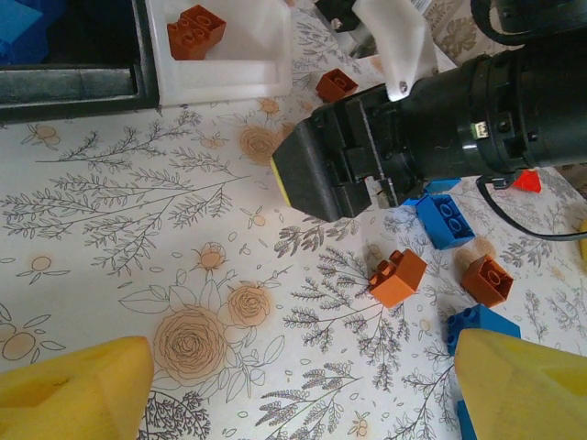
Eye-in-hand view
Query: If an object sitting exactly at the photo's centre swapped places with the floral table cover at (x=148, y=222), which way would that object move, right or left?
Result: left
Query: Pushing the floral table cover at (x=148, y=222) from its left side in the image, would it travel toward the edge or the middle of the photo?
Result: the middle
